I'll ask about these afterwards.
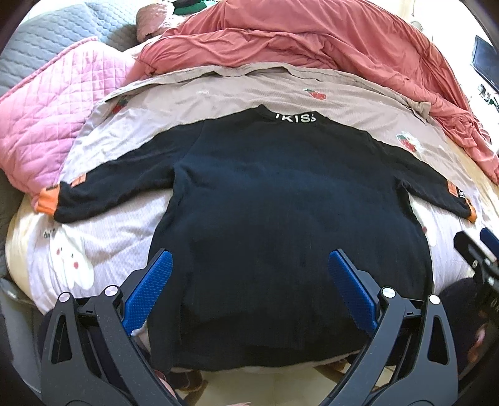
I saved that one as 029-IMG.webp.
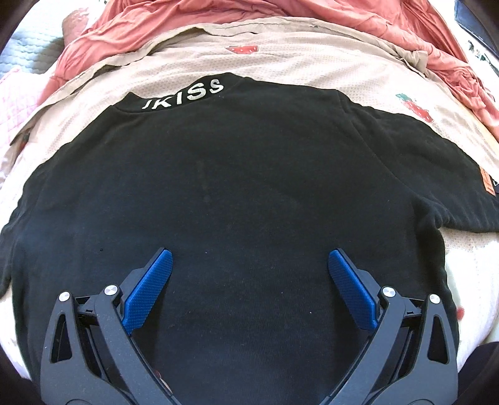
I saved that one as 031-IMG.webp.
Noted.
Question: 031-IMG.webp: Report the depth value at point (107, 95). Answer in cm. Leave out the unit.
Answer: 21.4

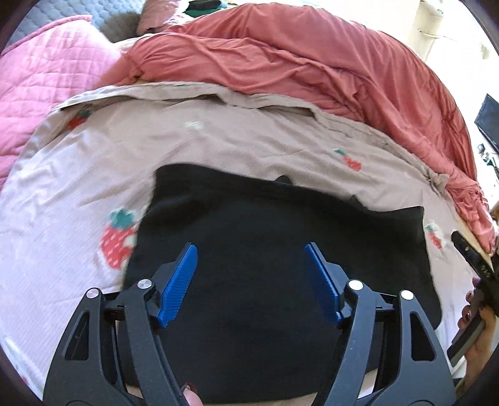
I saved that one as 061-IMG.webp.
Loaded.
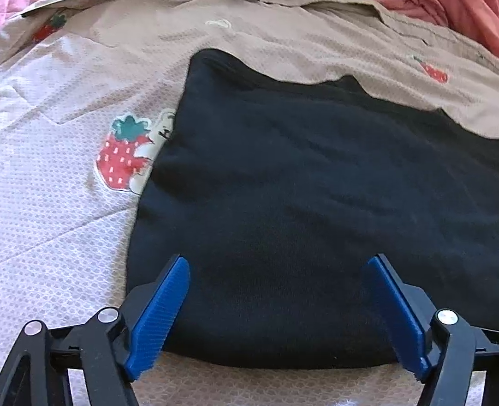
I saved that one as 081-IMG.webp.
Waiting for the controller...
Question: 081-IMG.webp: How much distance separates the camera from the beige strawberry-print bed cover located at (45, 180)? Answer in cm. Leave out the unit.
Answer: 17.6

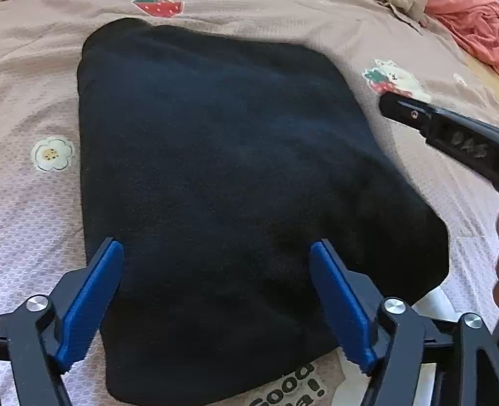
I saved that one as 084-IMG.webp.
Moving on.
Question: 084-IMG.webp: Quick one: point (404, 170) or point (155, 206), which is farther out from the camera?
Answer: point (404, 170)

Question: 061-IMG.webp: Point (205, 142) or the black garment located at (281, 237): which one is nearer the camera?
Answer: black garment located at (281, 237)

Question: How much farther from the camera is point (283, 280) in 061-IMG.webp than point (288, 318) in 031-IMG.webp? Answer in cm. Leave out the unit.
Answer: 7.9

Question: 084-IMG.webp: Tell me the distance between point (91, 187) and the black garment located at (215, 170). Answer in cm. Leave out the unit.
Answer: 6.3

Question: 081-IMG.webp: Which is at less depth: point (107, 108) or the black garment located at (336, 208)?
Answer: black garment located at (336, 208)

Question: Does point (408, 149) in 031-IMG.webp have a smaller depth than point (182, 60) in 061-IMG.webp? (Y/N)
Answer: Y

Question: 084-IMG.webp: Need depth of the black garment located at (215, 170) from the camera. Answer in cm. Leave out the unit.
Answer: 14.3

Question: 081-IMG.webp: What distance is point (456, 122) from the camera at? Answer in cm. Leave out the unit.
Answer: 27.5

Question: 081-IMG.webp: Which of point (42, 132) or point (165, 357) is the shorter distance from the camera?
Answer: point (165, 357)

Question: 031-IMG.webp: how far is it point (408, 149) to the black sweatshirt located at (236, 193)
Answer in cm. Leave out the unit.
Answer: 16.8

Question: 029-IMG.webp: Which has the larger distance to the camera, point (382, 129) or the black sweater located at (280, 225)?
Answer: point (382, 129)

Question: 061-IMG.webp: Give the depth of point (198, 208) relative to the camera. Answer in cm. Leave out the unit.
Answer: 19.3

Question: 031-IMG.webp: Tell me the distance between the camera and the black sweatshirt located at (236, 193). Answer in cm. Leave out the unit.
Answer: 12.1

